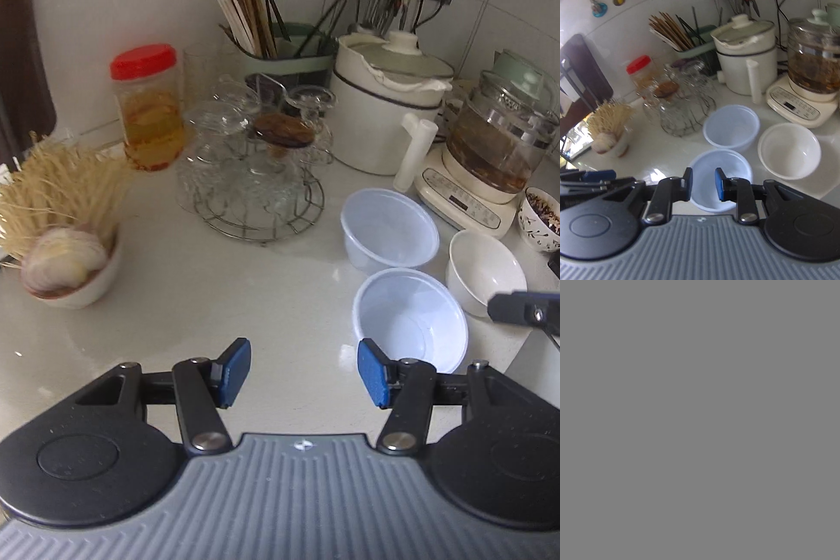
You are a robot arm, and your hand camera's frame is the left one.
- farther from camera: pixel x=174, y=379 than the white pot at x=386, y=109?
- no
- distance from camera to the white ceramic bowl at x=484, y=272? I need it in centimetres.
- Its depth is about 36.8 cm.
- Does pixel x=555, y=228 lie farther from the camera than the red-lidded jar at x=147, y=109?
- yes
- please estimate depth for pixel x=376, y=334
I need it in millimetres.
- The camera is 316 mm from pixel x=376, y=334.
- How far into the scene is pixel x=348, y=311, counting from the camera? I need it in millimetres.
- Approximately 332 mm.
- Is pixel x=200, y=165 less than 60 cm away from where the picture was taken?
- yes
